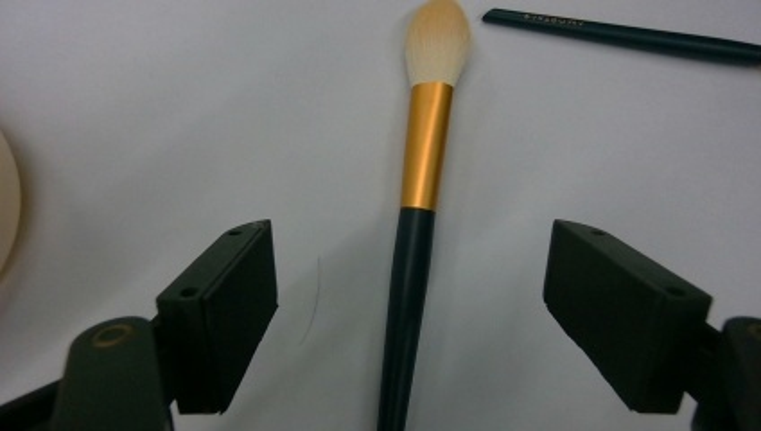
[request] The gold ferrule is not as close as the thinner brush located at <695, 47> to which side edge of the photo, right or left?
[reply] Right.
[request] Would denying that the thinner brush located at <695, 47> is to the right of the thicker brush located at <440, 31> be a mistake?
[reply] Yes.
